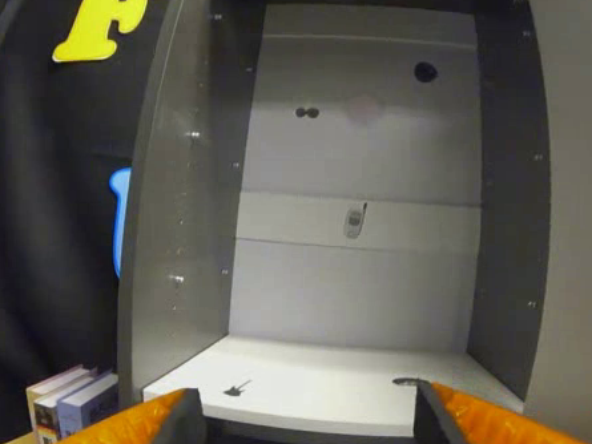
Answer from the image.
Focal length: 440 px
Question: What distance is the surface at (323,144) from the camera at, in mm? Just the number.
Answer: 610

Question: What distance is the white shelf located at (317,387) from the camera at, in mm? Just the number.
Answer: 409

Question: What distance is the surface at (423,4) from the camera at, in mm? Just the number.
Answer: 585

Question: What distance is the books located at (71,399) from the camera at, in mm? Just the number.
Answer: 419

